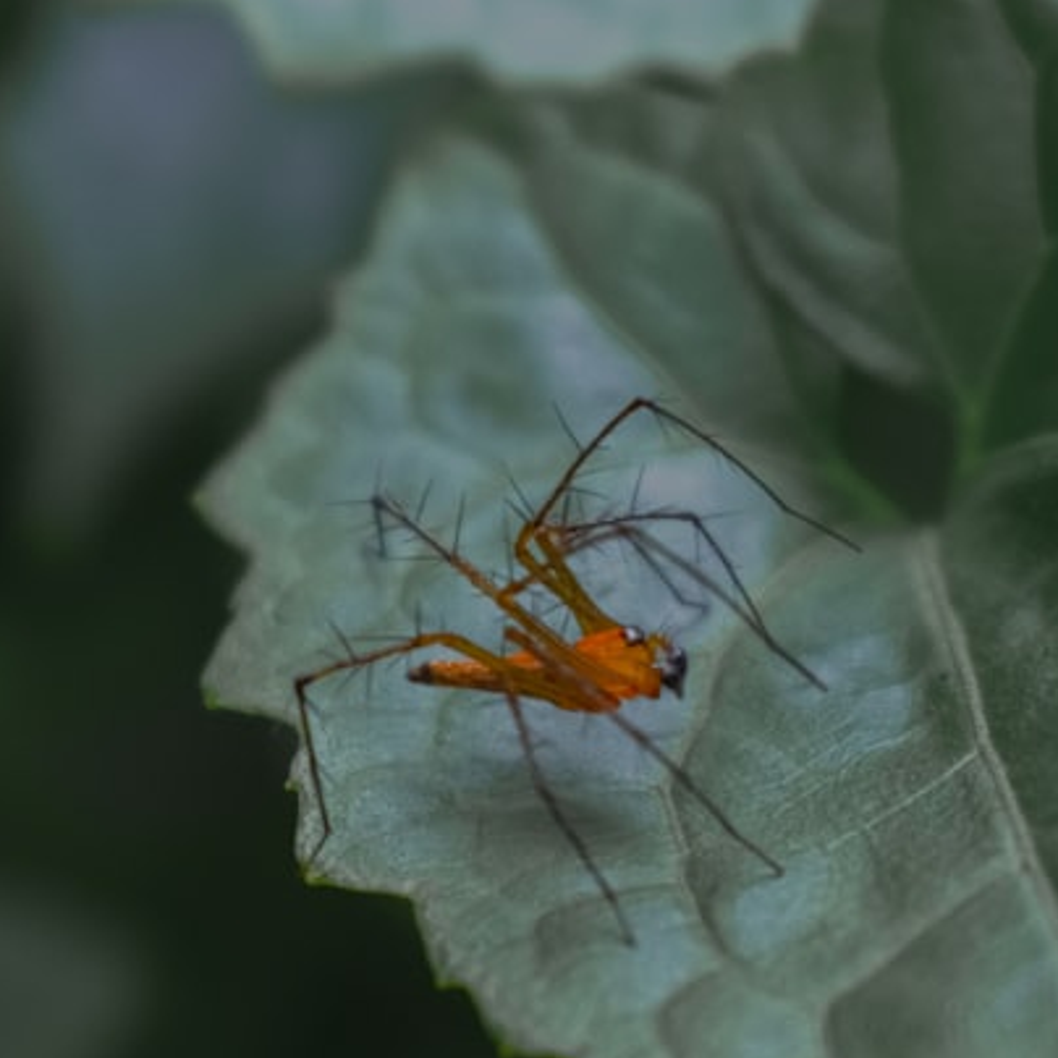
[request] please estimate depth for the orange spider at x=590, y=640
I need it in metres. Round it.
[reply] ~0.14 metres
